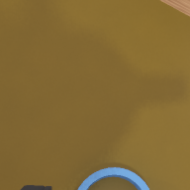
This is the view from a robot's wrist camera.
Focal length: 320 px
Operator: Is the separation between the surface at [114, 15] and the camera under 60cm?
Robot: yes
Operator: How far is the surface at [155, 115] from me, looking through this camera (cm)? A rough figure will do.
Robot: 42
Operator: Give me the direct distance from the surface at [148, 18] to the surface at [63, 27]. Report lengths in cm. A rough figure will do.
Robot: 12
